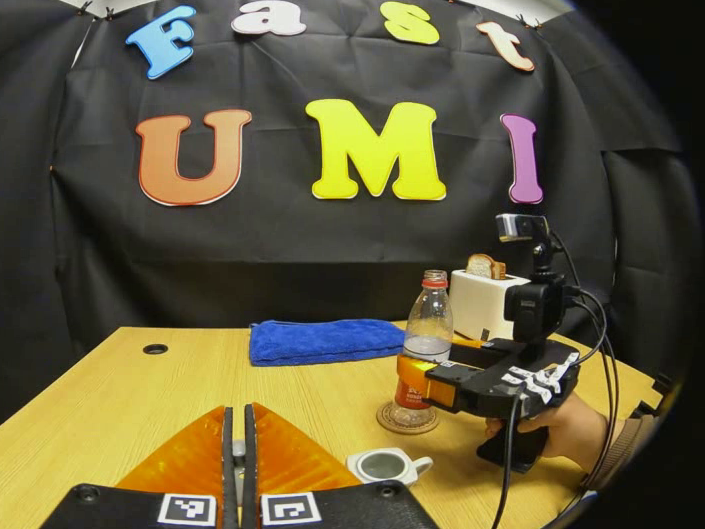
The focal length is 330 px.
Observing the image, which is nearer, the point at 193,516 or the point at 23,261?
the point at 193,516

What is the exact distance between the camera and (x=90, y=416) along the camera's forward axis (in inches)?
10.44

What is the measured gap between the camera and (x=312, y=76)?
2.388ft

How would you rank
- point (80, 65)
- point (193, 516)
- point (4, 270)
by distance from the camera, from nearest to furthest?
1. point (193, 516)
2. point (4, 270)
3. point (80, 65)

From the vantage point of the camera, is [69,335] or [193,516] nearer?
[193,516]

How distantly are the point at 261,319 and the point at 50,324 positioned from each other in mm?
553

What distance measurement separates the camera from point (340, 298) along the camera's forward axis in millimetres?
766

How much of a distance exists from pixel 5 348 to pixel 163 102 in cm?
84.0

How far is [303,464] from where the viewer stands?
0.09 meters

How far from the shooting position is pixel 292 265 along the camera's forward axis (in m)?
0.72

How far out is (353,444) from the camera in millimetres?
334

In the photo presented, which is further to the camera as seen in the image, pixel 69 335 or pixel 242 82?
pixel 242 82

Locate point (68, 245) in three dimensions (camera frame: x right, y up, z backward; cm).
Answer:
(-70.0, 6.5, -56.8)

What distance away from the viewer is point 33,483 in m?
0.11

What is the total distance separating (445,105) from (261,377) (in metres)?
0.90

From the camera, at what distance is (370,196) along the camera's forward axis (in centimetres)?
76.6

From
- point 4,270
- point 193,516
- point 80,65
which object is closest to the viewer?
point 193,516

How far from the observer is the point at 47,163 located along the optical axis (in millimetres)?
503

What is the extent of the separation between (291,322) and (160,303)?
1.085ft

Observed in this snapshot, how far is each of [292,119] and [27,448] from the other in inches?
35.20

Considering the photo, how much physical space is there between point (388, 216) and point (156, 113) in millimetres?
679

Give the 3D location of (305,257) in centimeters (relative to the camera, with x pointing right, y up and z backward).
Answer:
(-10.8, 1.8, -73.0)

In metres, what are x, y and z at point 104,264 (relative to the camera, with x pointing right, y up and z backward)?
(-0.614, 0.005, -0.626)
